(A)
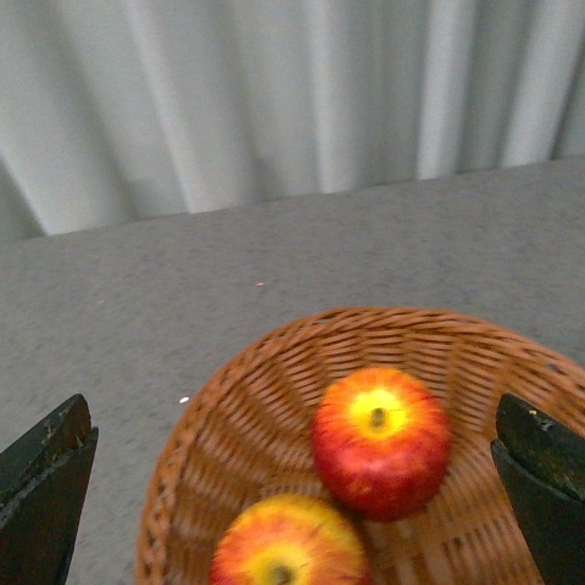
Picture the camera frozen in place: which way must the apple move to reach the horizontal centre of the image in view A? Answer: left
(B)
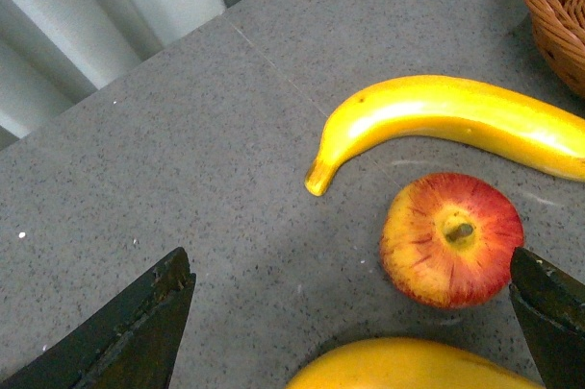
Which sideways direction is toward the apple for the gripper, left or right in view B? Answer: right
